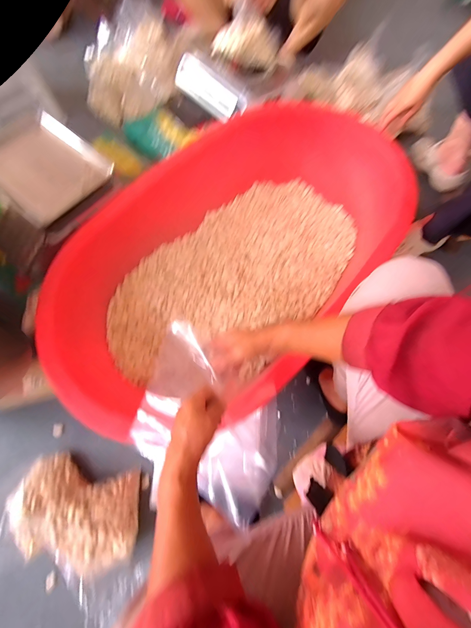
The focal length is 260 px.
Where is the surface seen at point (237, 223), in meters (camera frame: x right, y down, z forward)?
(0.007, -0.322, 0.921)

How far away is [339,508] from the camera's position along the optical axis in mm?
261

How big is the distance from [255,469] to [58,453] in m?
0.50

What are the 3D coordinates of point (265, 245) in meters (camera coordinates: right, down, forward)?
(0.101, -0.229, 0.866)

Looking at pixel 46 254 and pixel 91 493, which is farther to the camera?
pixel 46 254

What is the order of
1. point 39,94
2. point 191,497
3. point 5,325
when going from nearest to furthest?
point 191,497 < point 5,325 < point 39,94

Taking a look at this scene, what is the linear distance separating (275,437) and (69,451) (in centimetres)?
53.1

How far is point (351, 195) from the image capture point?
0.85m

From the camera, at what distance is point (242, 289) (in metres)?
0.81

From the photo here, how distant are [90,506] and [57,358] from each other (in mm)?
347

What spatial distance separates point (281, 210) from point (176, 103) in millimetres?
499

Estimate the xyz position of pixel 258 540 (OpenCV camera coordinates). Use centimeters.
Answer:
(3.2, 31.1, 35.2)

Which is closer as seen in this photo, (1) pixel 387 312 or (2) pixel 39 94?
(1) pixel 387 312

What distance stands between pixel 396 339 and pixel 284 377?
0.19 meters

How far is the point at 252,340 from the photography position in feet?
1.19

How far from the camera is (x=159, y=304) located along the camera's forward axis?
756mm

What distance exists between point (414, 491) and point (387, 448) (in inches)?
1.84

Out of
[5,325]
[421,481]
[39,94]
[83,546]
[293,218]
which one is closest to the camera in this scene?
[421,481]

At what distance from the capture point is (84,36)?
138.0cm

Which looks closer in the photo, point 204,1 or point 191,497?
point 191,497

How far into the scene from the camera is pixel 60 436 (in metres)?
0.68

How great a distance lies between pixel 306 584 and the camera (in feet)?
0.77

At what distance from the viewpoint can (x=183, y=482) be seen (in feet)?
0.93
